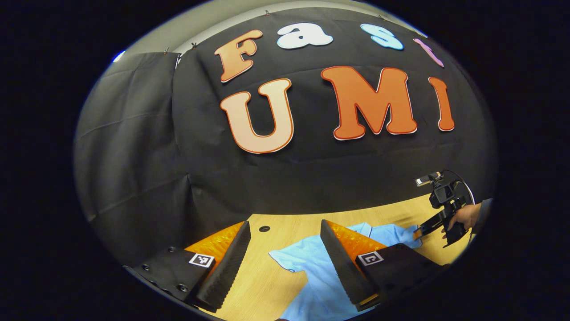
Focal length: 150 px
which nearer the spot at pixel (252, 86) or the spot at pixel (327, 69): the spot at pixel (327, 69)
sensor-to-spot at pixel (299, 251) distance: 433 mm
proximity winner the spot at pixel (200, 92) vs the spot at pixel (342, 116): the spot at pixel (342, 116)
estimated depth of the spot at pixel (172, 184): 570 mm
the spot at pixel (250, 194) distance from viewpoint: 749 mm
